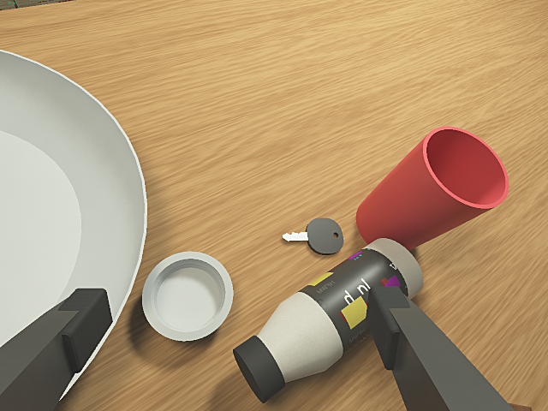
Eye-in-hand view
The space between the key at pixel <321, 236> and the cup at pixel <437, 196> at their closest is 16 mm.
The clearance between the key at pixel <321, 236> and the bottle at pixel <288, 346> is 13 mm.
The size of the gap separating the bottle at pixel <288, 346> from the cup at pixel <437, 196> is 8 mm.
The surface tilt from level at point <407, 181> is 89 deg.
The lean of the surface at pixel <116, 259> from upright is 54 deg.
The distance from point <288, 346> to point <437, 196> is 112 mm.
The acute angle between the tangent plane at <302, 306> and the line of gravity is 50 deg.
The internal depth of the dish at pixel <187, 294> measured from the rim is 11 mm.
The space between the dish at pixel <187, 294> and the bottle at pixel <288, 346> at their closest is 15 mm.
